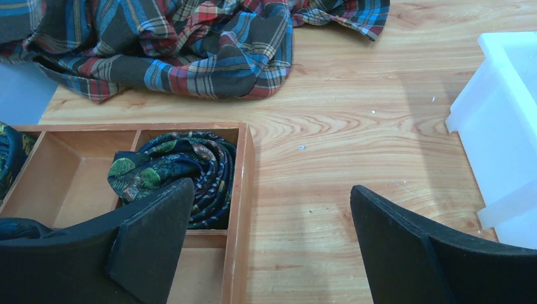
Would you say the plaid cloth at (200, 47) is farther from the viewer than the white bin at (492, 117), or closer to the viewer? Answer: farther
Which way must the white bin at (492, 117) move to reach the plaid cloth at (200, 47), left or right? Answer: left
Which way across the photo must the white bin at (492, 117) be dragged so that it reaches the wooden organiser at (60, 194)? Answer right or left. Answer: left
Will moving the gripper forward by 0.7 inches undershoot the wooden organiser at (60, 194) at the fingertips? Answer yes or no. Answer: Yes.
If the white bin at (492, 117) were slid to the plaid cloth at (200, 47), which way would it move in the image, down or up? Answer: up
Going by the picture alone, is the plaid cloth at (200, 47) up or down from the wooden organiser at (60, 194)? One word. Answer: up
